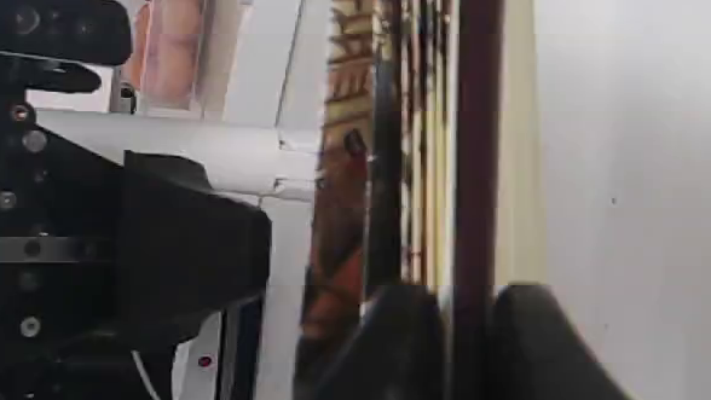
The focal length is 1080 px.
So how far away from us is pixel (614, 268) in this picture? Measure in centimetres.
30.3 centimetres

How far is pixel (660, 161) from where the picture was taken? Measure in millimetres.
288 millimetres

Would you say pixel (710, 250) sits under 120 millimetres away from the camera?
no

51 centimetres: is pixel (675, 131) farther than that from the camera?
no

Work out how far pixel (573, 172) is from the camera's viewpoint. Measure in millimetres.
334 millimetres

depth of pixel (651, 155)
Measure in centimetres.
29.2 centimetres

